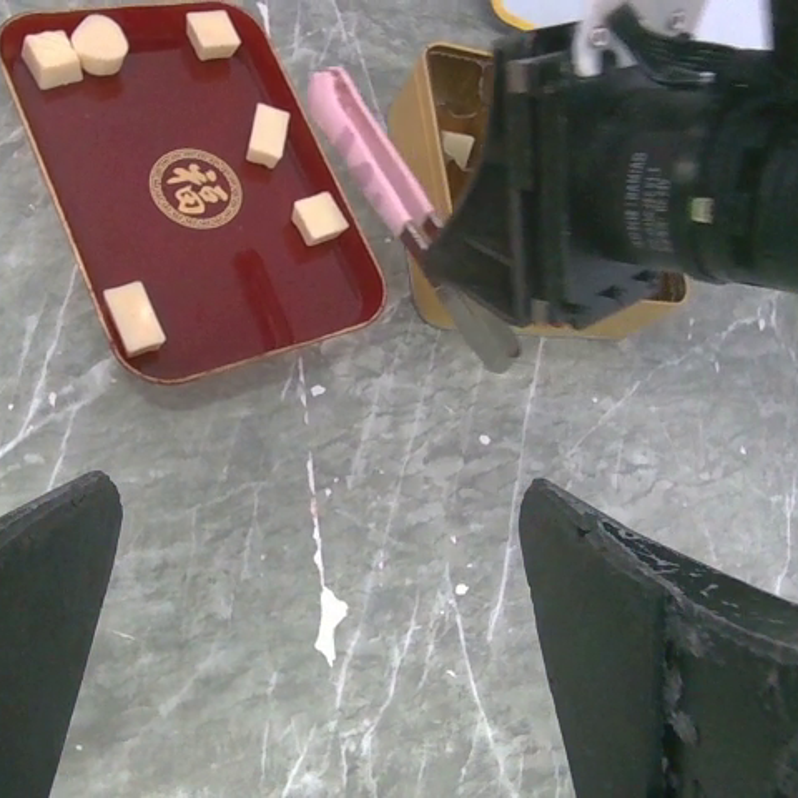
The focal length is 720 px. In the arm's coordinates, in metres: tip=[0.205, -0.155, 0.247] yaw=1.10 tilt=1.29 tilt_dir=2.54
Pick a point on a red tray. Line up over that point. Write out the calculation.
Red tray: pixel (256, 295)
Where the gripper would land: (135, 597)
Gap right in the image ~ 0.049 m
Gap up in the image ~ 0.175 m
Image right, in the arm's axes = (cos(yaw), sin(yaw)) = (cos(1.10), sin(1.10)) = (0.454, 0.891)
Image up, in the arm's axes = (-sin(yaw), cos(yaw)) = (-0.891, 0.454)
Move = gap right * image right + gap up * image up = 0.049 * (0.454, 0.891) + 0.175 * (-0.891, 0.454) = (-0.134, 0.123) m
New position = tip + move = (0.205, -0.155) + (-0.134, 0.123) = (0.071, -0.032) m
Distance to move = sqrt((-0.134)**2 + 0.123**2) = 0.182 m
Lined up before the move (within 0.02 m)? 0.182 >= 0.02, so no
